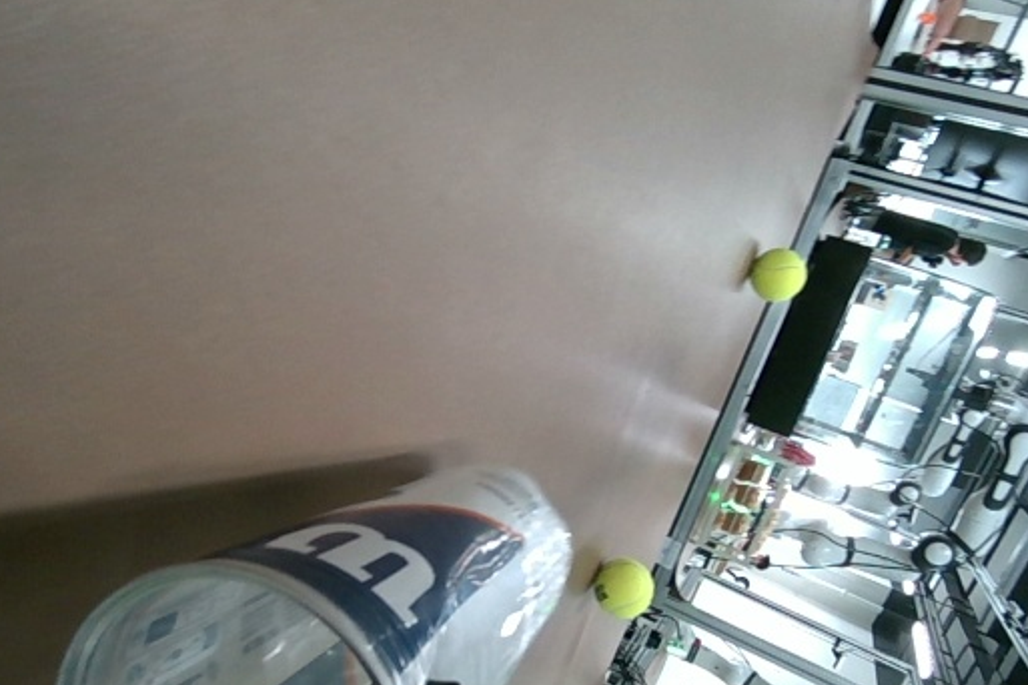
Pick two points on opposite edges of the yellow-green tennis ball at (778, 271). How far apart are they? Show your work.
Actual size ≈ 6.5 cm
Opposite edges: (778, 249), (778, 301)
Apparent size = 301 − 249 = 52 px
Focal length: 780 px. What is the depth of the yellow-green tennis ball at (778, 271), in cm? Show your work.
Distance from the camera = focal length × actual size / apparent size = 780 × 6.5 / 52 = 97.5 cm
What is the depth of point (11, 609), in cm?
16.1
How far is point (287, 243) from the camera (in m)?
0.19
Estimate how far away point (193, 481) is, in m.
0.20
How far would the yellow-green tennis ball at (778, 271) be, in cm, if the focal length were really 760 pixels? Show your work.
Distance from the camera = focal length × actual size / apparent size = 760 × 6.5 / 52 = 95.0 cm
